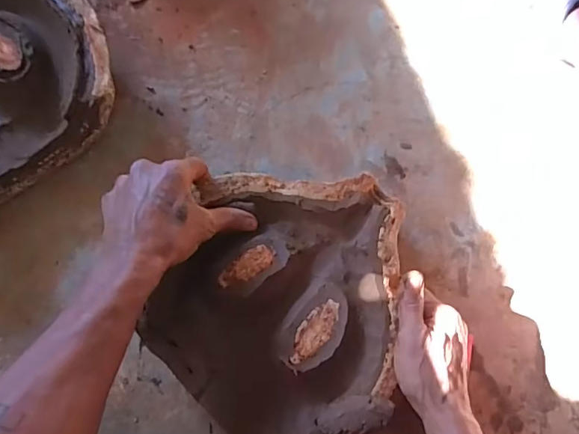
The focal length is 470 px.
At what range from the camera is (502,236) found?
78.1 centimetres

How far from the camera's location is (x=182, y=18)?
22.41 inches

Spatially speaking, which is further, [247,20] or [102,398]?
[247,20]

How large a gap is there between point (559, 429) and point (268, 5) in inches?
22.58

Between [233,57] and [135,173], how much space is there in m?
0.216

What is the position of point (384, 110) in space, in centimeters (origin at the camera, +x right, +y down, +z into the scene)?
(10.9, -12.0, 55.3)

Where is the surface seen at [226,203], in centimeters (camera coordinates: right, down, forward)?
(-6.2, -1.1, 46.8)

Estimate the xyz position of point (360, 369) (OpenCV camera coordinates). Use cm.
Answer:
(7.0, 15.1, 44.9)

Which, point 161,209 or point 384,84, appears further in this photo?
point 384,84

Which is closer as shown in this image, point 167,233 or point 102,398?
point 102,398

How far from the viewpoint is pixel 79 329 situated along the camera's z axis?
32.6 cm

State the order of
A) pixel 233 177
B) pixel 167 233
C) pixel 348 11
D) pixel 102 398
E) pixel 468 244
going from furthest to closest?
1. pixel 348 11
2. pixel 468 244
3. pixel 233 177
4. pixel 167 233
5. pixel 102 398

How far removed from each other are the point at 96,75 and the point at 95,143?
0.077 metres

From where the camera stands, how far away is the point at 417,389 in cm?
39.4

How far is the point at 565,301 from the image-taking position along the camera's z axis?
711 millimetres

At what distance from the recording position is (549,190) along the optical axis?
711 millimetres

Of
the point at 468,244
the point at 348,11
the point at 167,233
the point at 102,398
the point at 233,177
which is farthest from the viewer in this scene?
the point at 348,11

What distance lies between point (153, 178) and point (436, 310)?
10.98 inches

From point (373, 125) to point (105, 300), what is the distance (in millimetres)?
351

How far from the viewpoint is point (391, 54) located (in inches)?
22.44

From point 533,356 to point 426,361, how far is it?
18.0 centimetres

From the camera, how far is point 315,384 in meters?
0.441

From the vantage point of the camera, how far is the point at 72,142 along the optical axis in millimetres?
497
